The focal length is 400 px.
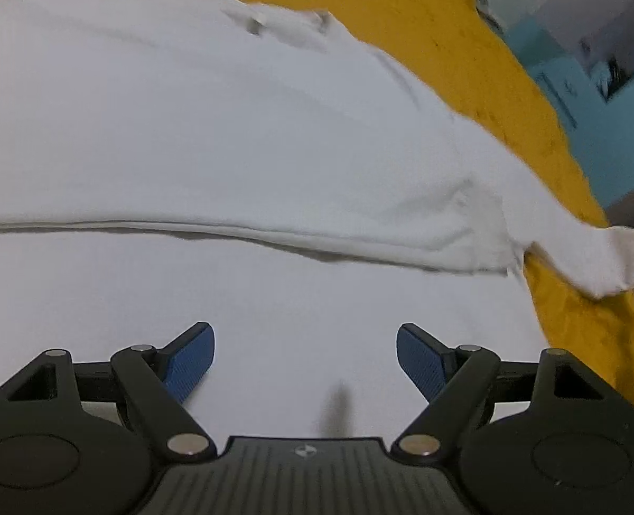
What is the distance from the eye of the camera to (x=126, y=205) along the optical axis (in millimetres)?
195

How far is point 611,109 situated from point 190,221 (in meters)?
1.767

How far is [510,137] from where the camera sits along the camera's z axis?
542 mm

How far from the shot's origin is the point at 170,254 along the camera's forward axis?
0.196 meters

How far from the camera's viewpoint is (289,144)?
288 mm

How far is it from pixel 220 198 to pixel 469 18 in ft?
3.227

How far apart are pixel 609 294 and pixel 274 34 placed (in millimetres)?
531

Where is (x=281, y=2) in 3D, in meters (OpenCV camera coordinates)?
(-0.042, -0.310, 0.414)

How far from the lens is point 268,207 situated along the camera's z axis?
0.800ft

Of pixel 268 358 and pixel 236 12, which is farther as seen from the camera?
pixel 236 12

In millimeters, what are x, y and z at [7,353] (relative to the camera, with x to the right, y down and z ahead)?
(-139, 45, 135)

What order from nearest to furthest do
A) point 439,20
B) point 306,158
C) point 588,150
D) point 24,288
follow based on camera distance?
point 24,288, point 306,158, point 439,20, point 588,150

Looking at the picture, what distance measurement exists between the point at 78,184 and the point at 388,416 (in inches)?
8.57

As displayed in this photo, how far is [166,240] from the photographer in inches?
7.86

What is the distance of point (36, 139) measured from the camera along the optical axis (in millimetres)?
187

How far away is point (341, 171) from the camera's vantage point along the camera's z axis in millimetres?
299

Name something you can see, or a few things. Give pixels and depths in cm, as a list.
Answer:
- white T-shirt (208, 132): 25.5 cm

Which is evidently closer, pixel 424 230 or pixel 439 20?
pixel 424 230
